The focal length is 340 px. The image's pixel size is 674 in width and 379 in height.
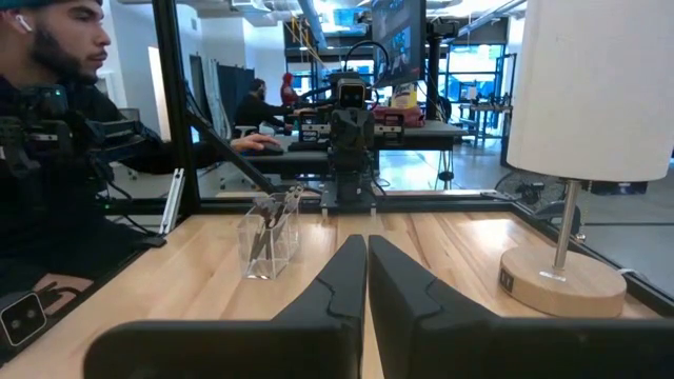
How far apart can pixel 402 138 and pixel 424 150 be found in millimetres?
84

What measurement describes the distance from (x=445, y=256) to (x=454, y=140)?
2.024 ft

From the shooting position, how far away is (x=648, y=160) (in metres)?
0.345

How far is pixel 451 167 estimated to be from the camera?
4.955 feet

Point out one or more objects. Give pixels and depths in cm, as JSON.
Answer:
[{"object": "container", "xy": [269, 237], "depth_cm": 50.1}]

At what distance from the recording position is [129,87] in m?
4.917

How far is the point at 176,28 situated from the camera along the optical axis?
2.315 ft

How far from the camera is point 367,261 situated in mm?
86

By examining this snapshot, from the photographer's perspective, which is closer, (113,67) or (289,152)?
(289,152)

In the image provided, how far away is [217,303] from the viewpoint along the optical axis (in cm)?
45.4

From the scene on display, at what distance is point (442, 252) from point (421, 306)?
1.837 ft

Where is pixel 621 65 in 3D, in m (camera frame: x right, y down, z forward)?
(0.280, -0.123, 0.330)

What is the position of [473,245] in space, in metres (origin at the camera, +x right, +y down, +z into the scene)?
(0.249, 0.097, 0.610)

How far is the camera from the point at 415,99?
144.2cm

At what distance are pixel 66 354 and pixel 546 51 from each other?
617mm

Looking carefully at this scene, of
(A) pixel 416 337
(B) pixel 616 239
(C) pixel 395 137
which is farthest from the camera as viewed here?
(B) pixel 616 239

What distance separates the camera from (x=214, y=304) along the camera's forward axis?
451 mm

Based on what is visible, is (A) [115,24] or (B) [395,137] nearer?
(B) [395,137]
